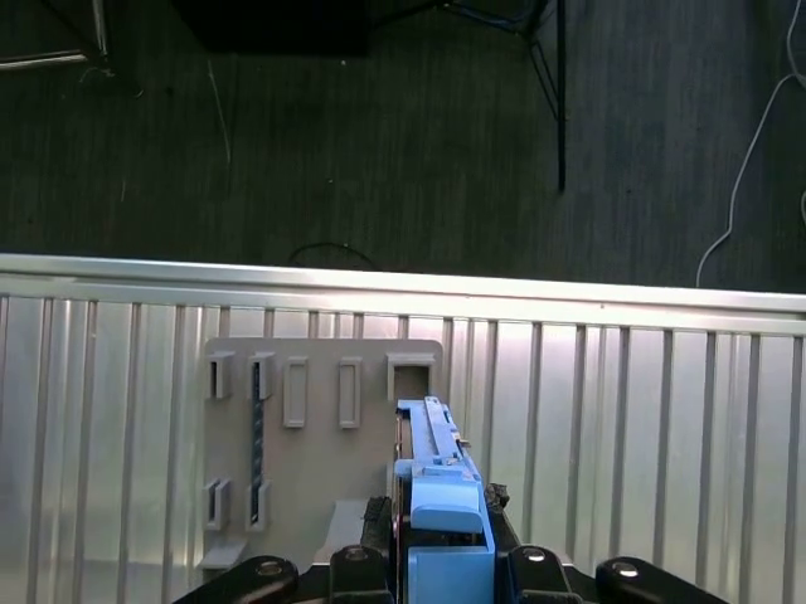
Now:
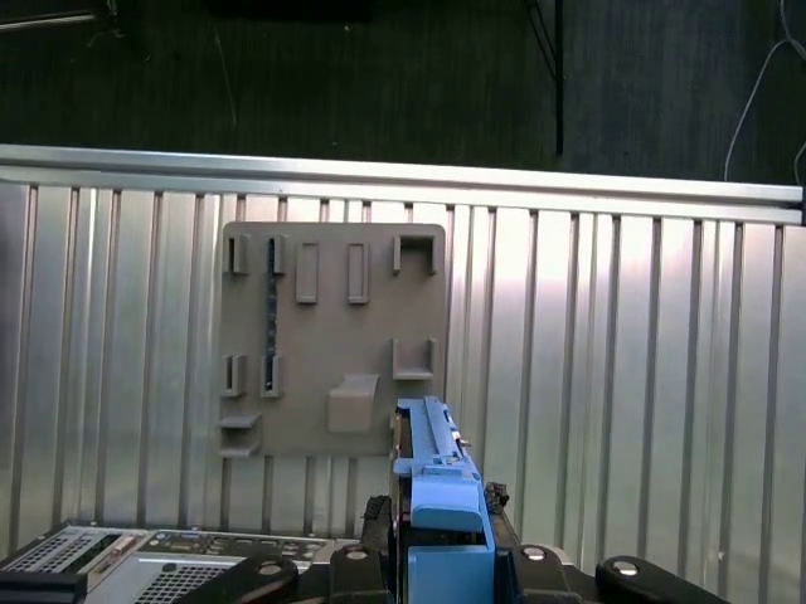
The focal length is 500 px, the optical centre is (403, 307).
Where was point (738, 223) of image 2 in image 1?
[755, 335]
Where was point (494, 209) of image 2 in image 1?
[495, 321]
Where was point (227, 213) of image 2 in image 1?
[210, 326]
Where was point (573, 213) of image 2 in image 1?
[579, 325]
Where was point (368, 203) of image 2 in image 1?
[360, 316]
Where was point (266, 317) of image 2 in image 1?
[251, 446]
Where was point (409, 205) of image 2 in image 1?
[404, 317]
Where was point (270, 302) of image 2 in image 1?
[255, 429]
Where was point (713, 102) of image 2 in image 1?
[718, 138]
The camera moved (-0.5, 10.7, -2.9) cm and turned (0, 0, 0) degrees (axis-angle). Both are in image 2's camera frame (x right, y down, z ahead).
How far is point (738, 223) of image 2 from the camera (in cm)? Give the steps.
Same point in image 1: (755, 335)
Lens distortion: small
With the camera's turn undone = (755, 335) rotated by (0, 0, 0) degrees = (755, 335)
Shift in y = 335 - 223 = 112 px
Pixels from centre = 335 - 307 = 28 px
Depth = (focal length * move down - pixels from centre * move ahead) / shift = (500 * 10.7 - 28 * (-2.9)) / 112 = (5350 - (-81.2)) / 112 = 5431.2 / 112 = 48.5 cm
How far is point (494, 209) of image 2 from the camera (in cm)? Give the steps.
Same point in image 1: (495, 321)
Lens distortion: small
With the camera's turn undone = (495, 321) rotated by (0, 0, 0) degrees = (495, 321)
Shift in y = 321 - 209 = 112 px
Pixels from centre = 321 - 307 = 14 px
Depth = (focal length * move down - pixels from centre * move ahead) / shift = (500 * 10.7 - 14 * (-2.9)) / 112 = (5350 - (-40.6)) / 112 = 5390.6 / 112 = 48.1 cm
